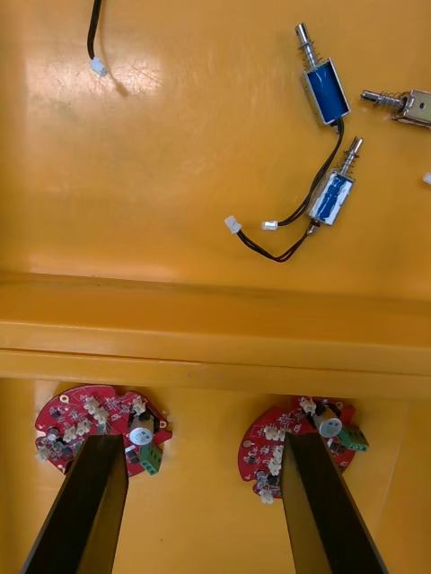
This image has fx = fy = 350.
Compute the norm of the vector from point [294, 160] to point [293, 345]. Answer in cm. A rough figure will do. 11 cm.
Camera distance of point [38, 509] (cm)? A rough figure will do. 28 cm.
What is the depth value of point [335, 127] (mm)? 204 mm.
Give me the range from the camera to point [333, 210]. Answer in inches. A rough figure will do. 8 in.
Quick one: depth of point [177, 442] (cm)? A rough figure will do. 26 cm.
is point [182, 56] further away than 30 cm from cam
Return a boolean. False
